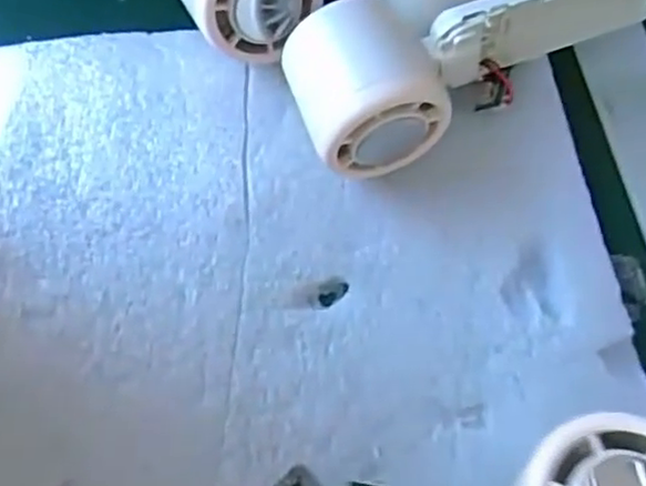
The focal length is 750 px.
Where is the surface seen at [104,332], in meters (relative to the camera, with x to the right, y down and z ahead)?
(-0.082, 0.033, 0.286)

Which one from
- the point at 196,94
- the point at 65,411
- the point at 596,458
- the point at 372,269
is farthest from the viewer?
the point at 196,94

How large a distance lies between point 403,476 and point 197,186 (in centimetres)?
14.0

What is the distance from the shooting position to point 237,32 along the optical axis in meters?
0.32

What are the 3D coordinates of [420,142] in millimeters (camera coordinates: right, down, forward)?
(41, -42, 308)

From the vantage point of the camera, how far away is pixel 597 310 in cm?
29.5

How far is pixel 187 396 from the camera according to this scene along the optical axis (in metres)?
0.28

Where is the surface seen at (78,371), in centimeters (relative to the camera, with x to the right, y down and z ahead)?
(-8.9, 4.6, 27.8)

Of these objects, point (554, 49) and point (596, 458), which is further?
point (554, 49)

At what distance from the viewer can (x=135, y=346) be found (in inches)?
11.15

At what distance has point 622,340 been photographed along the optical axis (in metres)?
0.29

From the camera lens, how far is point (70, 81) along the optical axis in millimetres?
338

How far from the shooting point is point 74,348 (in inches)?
11.11

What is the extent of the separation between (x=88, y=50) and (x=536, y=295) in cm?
22.9

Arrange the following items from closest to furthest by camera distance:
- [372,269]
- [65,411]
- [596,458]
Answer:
[596,458] → [65,411] → [372,269]

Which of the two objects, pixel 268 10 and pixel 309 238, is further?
pixel 268 10

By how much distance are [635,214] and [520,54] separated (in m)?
0.09

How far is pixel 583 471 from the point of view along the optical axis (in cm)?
21.6

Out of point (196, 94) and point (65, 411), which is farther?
point (196, 94)

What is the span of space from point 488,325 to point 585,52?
0.523ft

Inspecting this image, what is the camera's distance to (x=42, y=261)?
299 mm

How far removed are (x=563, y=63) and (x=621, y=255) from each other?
0.298ft

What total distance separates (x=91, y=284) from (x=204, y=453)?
7.9 cm
